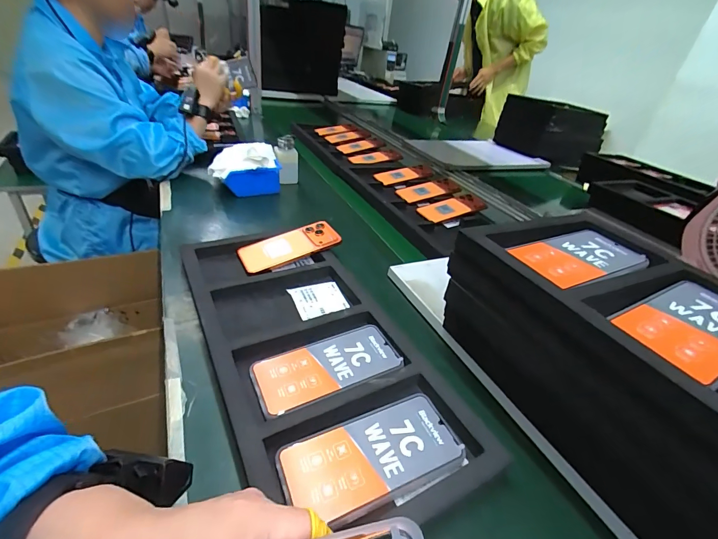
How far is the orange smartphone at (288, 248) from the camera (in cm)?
59.8
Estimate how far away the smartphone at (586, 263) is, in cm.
38.8
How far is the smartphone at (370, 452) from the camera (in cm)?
32.8
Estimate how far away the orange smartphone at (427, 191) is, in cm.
93.0
